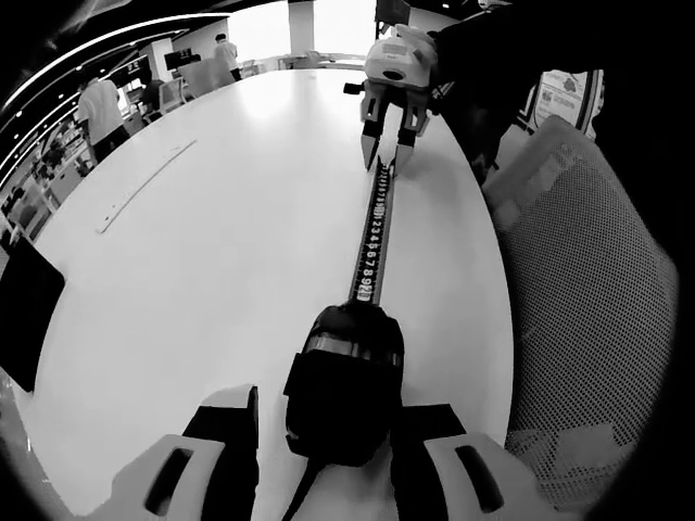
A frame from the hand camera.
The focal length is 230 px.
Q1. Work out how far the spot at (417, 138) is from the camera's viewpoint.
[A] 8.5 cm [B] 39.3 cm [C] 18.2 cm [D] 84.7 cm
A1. [B] 39.3 cm

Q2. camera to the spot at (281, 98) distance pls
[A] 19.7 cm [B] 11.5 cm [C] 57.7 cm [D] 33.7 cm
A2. [C] 57.7 cm

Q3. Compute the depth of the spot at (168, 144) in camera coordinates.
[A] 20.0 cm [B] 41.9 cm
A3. [B] 41.9 cm

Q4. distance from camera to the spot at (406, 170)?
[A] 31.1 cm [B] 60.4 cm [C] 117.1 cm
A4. [A] 31.1 cm

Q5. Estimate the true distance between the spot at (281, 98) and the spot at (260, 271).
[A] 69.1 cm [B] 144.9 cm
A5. [A] 69.1 cm

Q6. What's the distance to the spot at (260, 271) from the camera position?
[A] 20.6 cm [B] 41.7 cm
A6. [A] 20.6 cm

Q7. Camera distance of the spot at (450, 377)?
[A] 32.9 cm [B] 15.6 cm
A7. [B] 15.6 cm

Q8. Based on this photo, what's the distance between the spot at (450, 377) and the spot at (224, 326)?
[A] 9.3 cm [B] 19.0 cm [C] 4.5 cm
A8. [B] 19.0 cm

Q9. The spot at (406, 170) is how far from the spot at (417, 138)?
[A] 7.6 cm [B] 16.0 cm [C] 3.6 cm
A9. [B] 16.0 cm

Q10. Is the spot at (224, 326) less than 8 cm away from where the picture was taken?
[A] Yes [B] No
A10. [B] No

